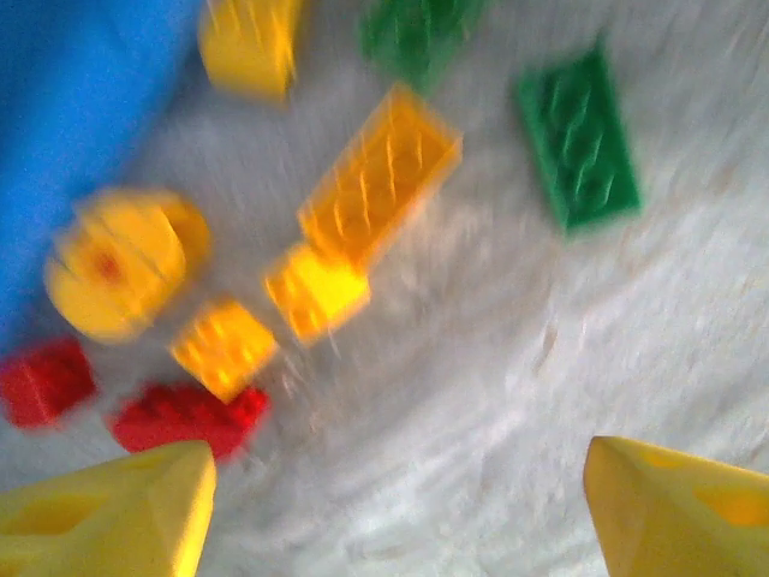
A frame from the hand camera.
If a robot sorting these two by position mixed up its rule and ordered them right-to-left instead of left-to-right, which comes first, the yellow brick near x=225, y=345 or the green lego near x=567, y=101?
the green lego
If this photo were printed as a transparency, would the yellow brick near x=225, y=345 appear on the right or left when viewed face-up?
left
